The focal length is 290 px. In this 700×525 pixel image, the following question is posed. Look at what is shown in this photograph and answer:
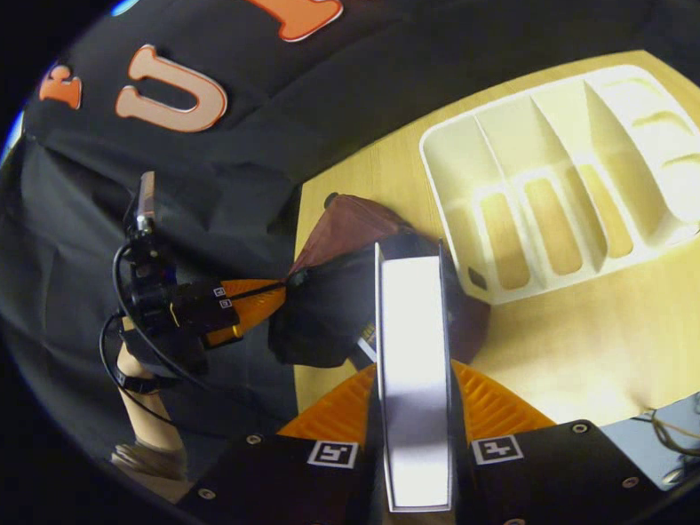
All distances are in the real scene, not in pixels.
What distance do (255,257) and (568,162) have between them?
0.914 metres

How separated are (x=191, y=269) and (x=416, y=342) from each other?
37.30 inches

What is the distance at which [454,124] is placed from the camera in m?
0.309

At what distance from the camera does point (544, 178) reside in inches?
14.69

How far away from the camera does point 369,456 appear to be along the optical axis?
0.234 feet

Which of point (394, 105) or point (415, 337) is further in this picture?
point (394, 105)

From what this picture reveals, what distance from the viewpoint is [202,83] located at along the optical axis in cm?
38.5

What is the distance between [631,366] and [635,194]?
280 millimetres

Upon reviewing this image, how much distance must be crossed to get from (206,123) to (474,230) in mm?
601

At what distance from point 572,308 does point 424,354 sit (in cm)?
34.7

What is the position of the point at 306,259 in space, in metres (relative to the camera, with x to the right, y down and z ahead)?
(-0.086, -0.005, 0.566)

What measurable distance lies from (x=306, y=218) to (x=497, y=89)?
626 millimetres

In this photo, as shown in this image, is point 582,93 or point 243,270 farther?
point 243,270

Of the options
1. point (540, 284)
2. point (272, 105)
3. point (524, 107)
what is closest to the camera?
point (524, 107)

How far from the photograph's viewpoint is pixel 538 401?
12.26 inches

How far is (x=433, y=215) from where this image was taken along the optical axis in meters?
0.521

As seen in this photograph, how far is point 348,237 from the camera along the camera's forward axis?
501 mm

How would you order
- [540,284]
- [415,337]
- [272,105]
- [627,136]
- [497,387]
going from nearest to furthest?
[497,387], [415,337], [627,136], [540,284], [272,105]

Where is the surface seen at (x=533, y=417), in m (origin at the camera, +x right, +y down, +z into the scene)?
(0.063, 0.067, 0.074)

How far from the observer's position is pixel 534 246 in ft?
1.225

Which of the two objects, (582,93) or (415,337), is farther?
(582,93)

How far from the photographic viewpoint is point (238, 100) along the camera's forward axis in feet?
1.484

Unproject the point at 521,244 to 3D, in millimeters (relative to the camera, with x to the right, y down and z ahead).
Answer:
(263, -29, 383)
